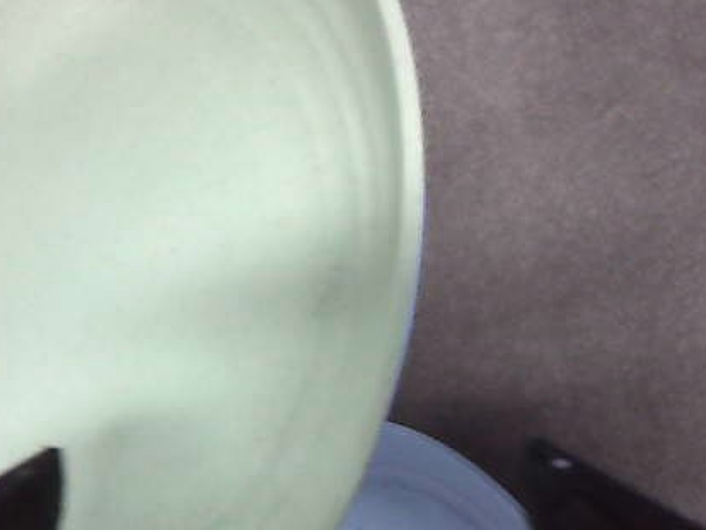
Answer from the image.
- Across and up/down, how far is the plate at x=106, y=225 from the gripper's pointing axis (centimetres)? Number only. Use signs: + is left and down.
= [+4.2, -2.9]
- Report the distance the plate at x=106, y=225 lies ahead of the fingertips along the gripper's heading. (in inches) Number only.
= 2.3
